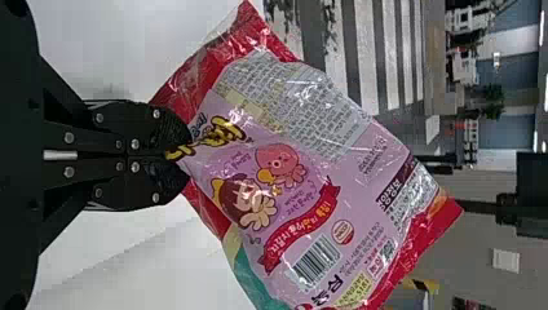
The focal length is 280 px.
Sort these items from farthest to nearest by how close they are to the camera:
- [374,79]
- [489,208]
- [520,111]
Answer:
[520,111] → [374,79] → [489,208]

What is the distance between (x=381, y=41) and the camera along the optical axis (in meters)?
3.43

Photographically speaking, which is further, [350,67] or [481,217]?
[350,67]

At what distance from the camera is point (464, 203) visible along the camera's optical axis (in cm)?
109.4

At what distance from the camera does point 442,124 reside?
7909mm

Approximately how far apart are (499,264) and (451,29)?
7681 millimetres

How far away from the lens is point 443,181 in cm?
216.8

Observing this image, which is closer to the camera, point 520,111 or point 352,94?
point 352,94

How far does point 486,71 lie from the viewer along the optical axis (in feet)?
36.79

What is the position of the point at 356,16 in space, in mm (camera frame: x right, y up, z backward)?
(772, 1372, -2778)

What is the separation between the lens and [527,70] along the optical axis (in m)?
10.43

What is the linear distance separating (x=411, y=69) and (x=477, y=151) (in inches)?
371.24

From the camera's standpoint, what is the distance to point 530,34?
10.20 meters

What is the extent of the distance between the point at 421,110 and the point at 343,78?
142.51 inches

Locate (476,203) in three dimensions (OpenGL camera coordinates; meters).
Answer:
(0.760, -0.191, -1.070)

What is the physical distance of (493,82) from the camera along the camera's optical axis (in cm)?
1114.2

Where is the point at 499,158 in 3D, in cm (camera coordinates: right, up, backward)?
(908.6, -18.2, -1143.1)

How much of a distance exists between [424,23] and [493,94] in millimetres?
8011

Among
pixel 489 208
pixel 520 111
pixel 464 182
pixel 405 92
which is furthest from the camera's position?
pixel 520 111

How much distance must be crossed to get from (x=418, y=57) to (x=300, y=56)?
157.19 inches

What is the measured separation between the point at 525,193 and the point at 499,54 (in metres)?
13.13

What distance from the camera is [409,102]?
179.83 inches

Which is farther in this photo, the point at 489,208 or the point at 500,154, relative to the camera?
the point at 500,154
